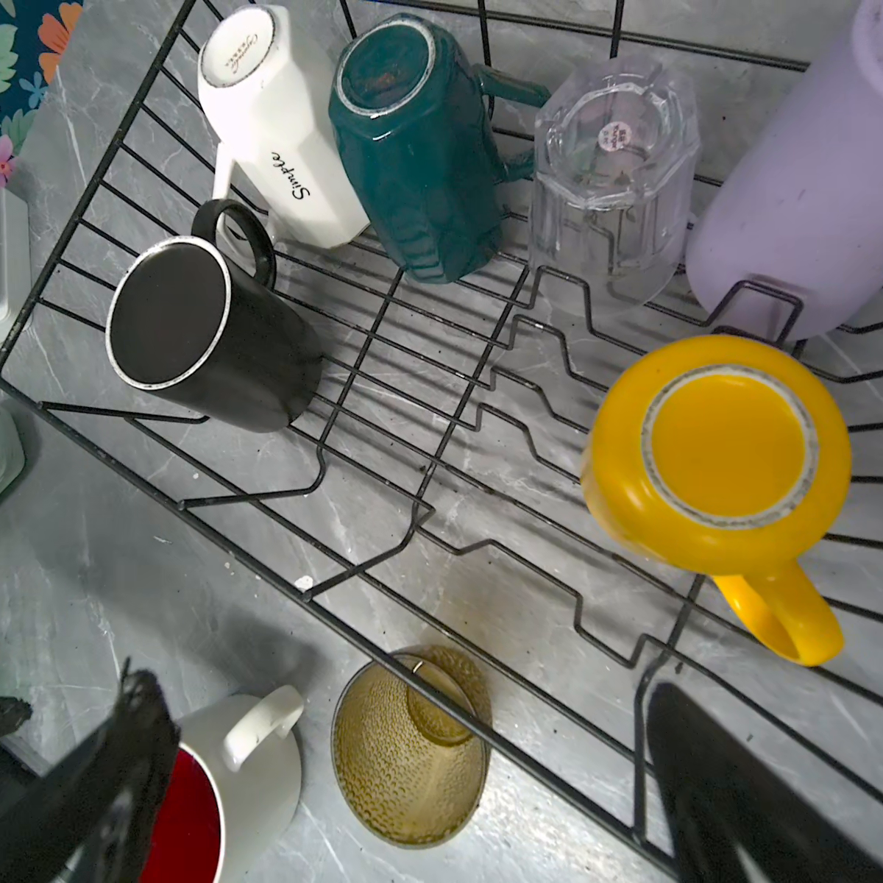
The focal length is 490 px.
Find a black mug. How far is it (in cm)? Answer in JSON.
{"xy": [213, 344], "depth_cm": 23.8}
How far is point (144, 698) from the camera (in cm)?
8.2
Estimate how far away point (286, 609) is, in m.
0.33
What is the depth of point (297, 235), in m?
0.34
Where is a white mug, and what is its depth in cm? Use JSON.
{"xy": [266, 68], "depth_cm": 24.3}
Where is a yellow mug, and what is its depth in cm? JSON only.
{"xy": [718, 458], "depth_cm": 16.3}
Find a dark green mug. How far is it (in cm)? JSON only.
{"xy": [424, 163], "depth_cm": 22.7}
